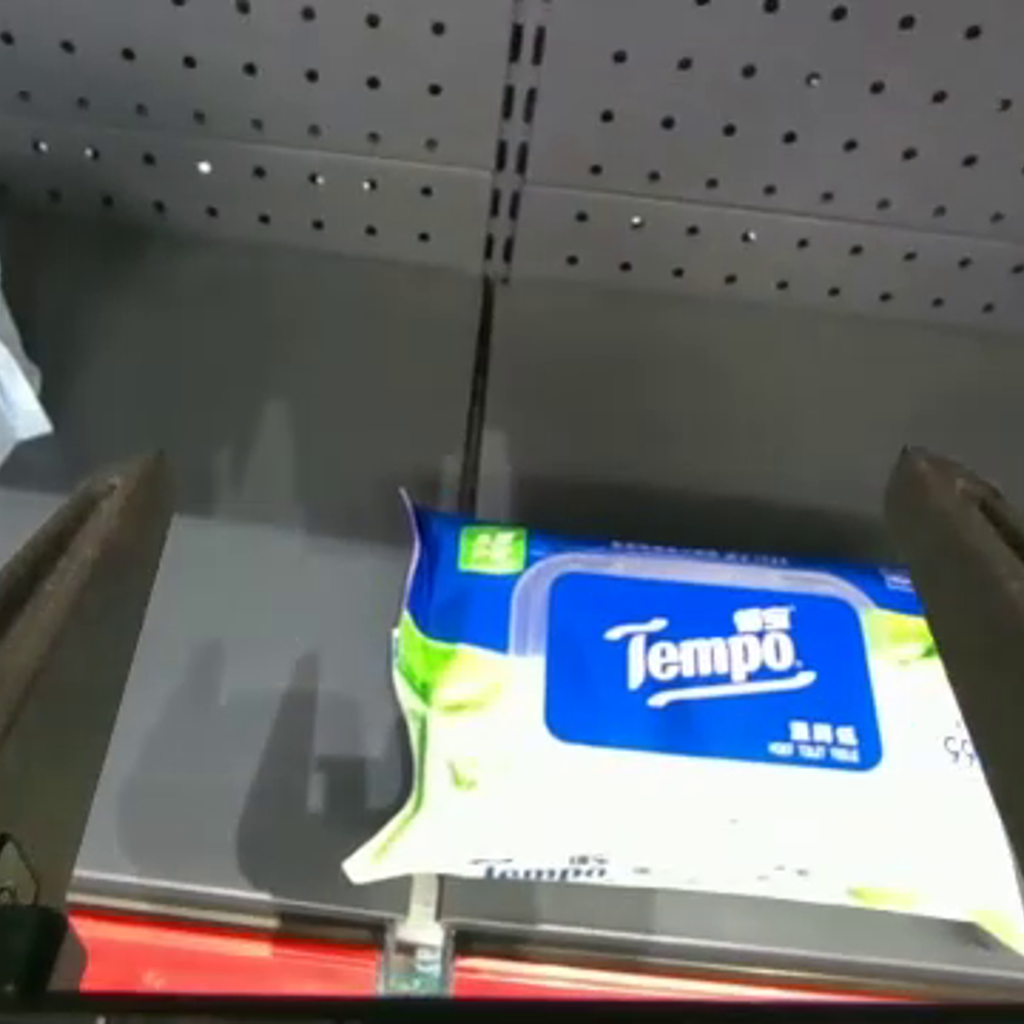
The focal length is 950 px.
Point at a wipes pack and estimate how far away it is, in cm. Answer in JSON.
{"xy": [712, 709], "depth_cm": 27.2}
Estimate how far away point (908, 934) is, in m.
0.295
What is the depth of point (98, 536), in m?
0.100
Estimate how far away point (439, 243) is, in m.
0.444
